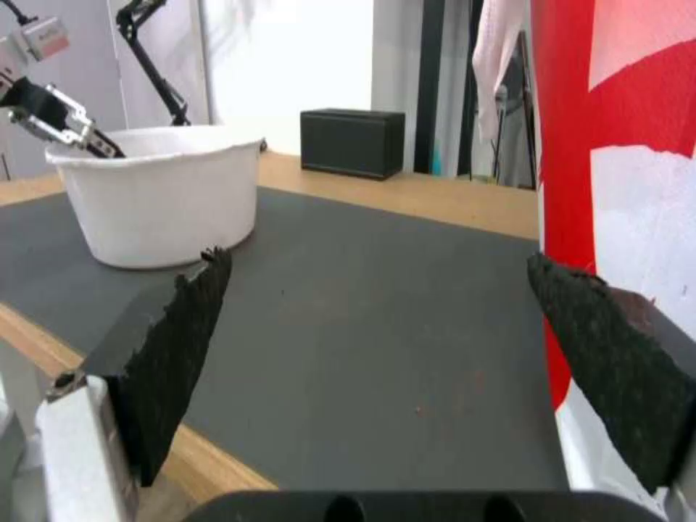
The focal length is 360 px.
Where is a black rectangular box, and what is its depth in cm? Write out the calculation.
Position in the image: (344, 142)
Edge pixels: (301, 140), (403, 146)
Size in pixels = √((403 − 301)² + (146 − 140)²) = 102 px
Actual size ≈ 22.6 cm
Depth = focal length × actual size / size in pixels = 360 × 22.6 / 102 = 79.8 cm
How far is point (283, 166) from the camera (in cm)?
83.5
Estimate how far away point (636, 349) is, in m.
0.08
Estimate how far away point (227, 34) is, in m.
0.99
